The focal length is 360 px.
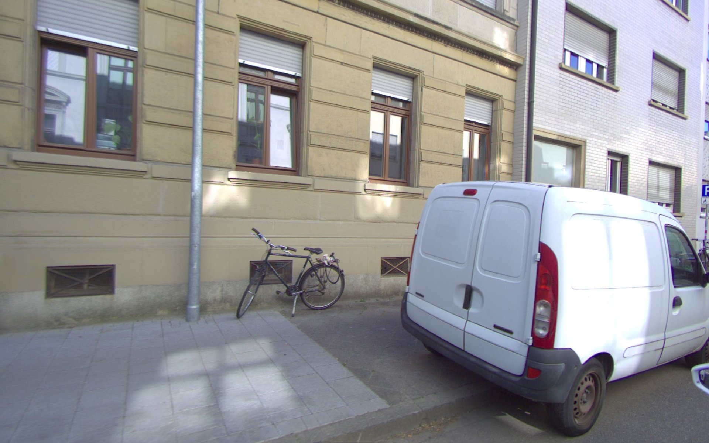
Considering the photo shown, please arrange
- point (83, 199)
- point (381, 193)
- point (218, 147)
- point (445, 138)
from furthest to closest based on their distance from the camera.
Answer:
1. point (445, 138)
2. point (381, 193)
3. point (218, 147)
4. point (83, 199)

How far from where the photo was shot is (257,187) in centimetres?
534

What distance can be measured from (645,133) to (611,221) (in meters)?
10.8

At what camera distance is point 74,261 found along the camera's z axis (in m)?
4.15

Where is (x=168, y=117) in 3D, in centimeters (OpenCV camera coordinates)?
(-244, -132, 469)

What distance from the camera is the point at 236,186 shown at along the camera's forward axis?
17.1 ft

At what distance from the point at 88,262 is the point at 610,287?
523 cm

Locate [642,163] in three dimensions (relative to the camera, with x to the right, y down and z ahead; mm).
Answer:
(8494, -1744, 10827)

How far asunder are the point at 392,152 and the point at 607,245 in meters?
9.52

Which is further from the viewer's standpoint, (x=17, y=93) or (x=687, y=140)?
(x=687, y=140)

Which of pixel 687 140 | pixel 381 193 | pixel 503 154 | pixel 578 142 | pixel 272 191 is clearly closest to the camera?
pixel 272 191

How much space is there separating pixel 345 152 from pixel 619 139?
28.2ft

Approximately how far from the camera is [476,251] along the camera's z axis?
2.80 meters

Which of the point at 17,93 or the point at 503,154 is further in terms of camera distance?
the point at 503,154

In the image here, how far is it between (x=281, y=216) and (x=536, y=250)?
388cm

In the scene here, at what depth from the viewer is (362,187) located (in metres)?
6.22

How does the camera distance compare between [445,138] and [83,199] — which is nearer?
[83,199]

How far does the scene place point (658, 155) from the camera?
11.4 meters

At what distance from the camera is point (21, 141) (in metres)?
4.01

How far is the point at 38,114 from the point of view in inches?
169

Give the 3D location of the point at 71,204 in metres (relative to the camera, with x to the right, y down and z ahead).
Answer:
(-3.33, -0.22, 4.24)

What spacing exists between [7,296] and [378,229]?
191 inches

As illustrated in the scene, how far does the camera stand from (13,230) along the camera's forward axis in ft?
13.1
